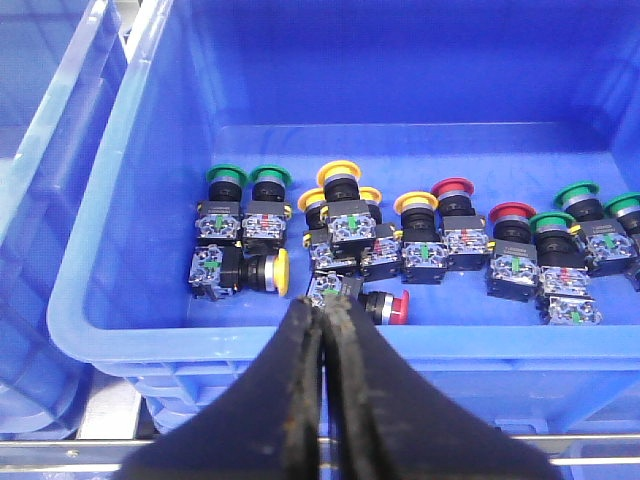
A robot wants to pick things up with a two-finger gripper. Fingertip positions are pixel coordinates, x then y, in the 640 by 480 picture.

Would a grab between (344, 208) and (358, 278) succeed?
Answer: No

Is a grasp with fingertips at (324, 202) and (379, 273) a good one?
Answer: No

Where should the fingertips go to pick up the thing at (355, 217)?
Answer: [[314, 247], [383, 228]]

